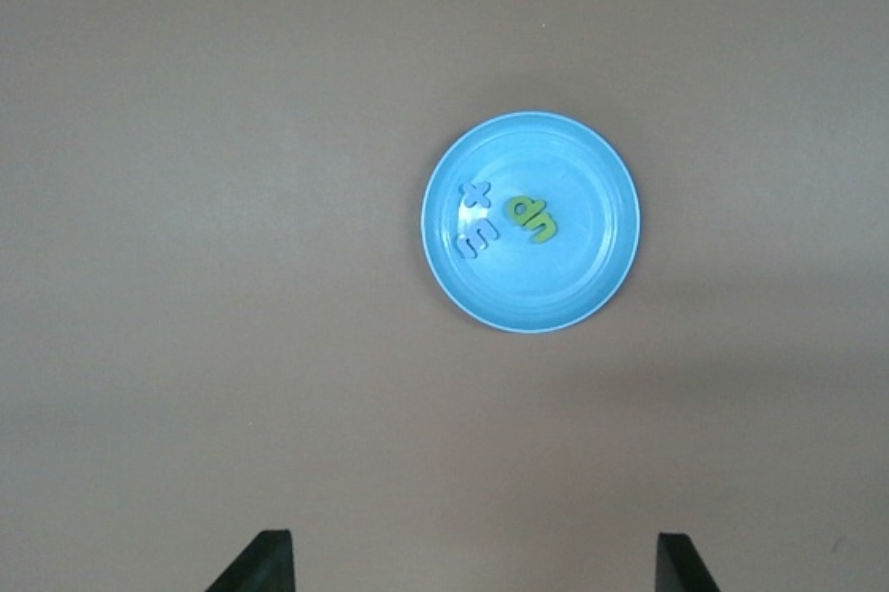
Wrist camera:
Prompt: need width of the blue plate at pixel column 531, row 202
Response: Roughly 0.201 meters.

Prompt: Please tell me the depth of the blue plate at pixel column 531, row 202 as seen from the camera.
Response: 0.574 meters from the camera.

